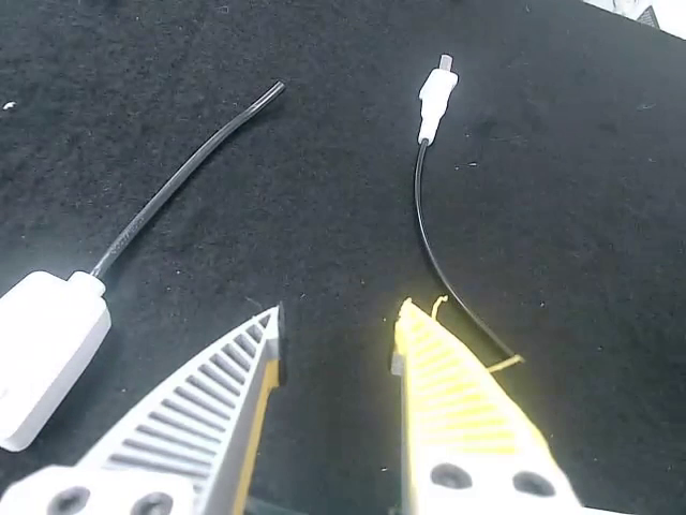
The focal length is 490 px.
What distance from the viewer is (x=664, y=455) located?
0.661ft

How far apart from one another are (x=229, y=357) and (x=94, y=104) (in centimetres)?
15.5

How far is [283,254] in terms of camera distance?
0.692 ft

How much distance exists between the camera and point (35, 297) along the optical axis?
0.481 feet

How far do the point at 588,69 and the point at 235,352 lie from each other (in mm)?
352

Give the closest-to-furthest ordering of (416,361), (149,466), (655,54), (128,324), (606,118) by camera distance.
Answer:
(149,466)
(416,361)
(128,324)
(606,118)
(655,54)

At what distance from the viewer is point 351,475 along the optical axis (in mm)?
170

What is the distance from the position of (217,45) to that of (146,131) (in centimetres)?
6.7

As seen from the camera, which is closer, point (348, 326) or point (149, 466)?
point (149, 466)

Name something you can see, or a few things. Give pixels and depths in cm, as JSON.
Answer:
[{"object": "loose corded plug", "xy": [437, 91], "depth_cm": 27.4}]

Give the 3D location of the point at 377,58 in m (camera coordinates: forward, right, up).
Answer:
(0.291, 0.028, 0.114)

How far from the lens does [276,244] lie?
0.697 ft

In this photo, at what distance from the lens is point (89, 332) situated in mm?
147

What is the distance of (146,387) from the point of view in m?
0.162

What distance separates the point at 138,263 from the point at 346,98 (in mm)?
150

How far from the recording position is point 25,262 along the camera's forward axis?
16.7cm

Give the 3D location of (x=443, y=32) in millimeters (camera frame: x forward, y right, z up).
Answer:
(322, 74, 143)

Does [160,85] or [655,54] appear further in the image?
[655,54]
